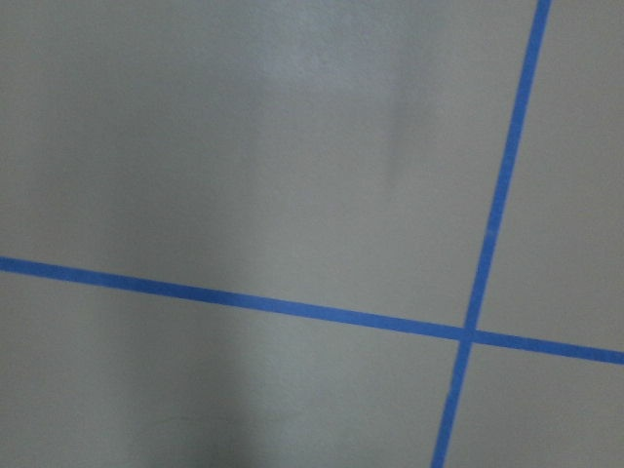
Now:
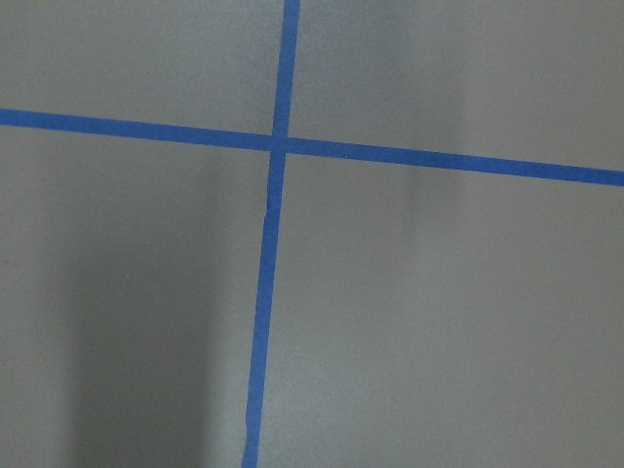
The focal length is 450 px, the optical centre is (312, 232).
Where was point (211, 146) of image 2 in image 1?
[405, 333]
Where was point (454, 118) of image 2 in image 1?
[609, 320]
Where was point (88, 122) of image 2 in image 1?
[305, 307]
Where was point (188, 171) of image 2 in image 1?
[384, 352]
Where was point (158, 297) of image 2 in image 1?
[347, 454]
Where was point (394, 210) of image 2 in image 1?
[549, 392]
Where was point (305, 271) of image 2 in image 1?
[470, 438]
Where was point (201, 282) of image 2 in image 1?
[384, 443]
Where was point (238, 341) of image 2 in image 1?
out of view
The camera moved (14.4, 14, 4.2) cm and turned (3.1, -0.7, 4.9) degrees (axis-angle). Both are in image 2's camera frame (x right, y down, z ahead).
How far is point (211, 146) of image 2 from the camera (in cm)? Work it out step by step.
Same point in image 1: (405, 333)
Lens distortion: small
With the camera's turn undone = (405, 333) rotated by (-3.1, 0.7, -4.9) degrees = (422, 350)
Disparity in x = 422 - 211 = 211 px
Pixels from centre = 422 - 312 = 110 px
Depth = (focal length × move right - pixels from centre × move ahead) / disparity = (450 × 14.4 - 110 × 4.2) / 211 = (6480 - 462) / 211 = 6018 / 211 = 28.5 cm
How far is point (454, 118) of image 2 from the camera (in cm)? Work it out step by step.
Same point in image 1: (609, 320)
Lens distortion: small
With the camera's turn undone = (609, 320) rotated by (-3.1, 0.7, -4.9) degrees = (628, 320)
Disparity in y = 320 - 118 = 202 px
Pixels from centre = 320 - 232 = 88 px
Depth = (focal length × move down - pixels from centre × move ahead) / disparity = (450 × 14 - 88 × 4.2) / 202 = (6300 - 369.6) / 202 = 5930.4 / 202 = 29.4 cm
